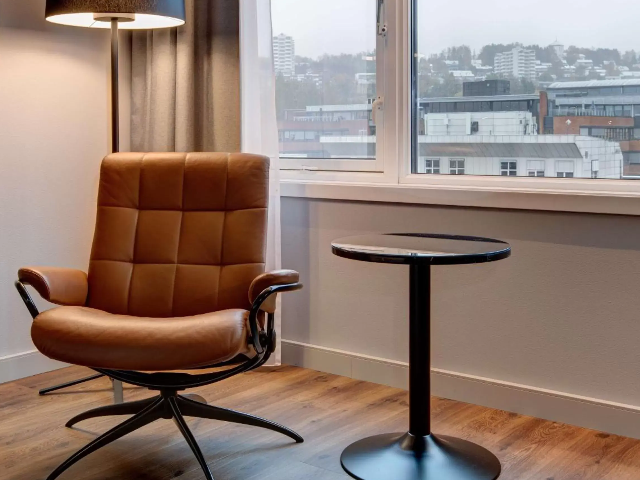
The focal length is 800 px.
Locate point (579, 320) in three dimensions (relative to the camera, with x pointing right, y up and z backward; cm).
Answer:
(84, -26, -263)

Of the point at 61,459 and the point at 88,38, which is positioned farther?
the point at 88,38

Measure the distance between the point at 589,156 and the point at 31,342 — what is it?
2268mm

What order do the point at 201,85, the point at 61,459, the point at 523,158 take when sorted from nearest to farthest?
the point at 61,459 → the point at 523,158 → the point at 201,85

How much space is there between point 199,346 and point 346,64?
1581 millimetres

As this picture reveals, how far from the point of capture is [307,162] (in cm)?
341

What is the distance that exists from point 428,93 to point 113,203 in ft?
4.06

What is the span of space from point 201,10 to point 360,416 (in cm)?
178

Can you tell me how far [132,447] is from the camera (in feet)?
8.18

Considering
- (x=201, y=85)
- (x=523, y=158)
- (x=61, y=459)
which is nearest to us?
(x=61, y=459)

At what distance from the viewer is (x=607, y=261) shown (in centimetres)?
257

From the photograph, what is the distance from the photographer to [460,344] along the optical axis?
2.92m

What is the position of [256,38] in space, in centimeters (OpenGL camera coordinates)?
(-25, 81, -319)

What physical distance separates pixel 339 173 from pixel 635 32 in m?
1.24

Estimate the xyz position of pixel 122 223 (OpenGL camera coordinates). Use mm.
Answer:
(-677, 57, -2715)

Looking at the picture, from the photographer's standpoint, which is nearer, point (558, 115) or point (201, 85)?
point (558, 115)

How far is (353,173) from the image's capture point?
324 centimetres

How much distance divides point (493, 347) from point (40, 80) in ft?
6.75

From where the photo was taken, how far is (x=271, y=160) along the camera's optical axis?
3244 millimetres

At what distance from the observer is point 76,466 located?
235cm

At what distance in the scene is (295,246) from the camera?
11.0 feet

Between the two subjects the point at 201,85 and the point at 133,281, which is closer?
the point at 133,281

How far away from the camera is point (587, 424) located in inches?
104
